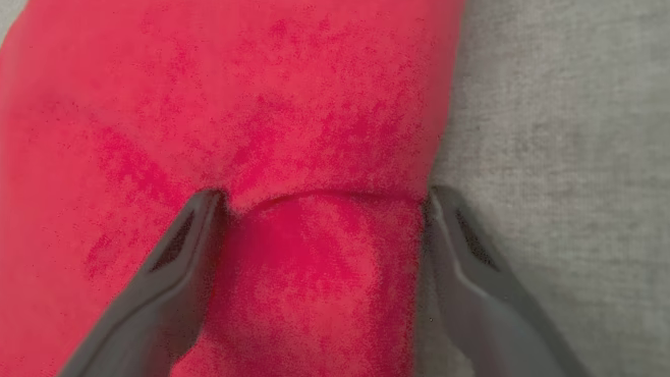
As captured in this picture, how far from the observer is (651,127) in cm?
7.0

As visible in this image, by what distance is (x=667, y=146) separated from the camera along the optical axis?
69 millimetres

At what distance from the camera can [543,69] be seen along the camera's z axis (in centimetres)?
8.2

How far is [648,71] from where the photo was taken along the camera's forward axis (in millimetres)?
72

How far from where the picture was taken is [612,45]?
0.07 m

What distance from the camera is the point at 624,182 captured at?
72 millimetres

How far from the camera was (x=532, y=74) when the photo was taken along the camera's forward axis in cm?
8.3
